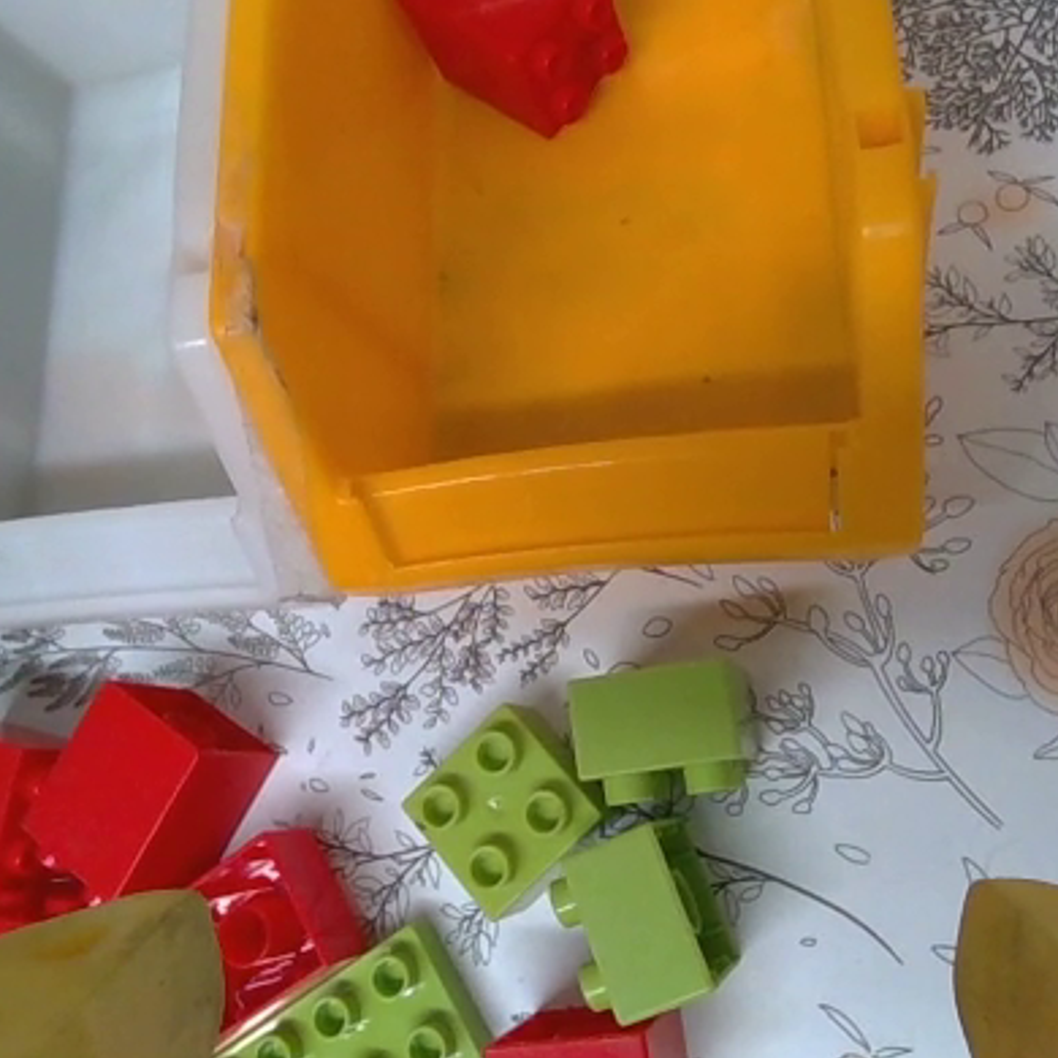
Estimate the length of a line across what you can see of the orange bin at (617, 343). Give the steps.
Real size ≈ 12.2 cm
Edges: (218, 236), (923, 236)
Size in the image = 923 - 218 = 705 px
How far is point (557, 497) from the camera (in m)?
0.203
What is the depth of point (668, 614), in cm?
23.5
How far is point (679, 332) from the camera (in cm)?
24.5
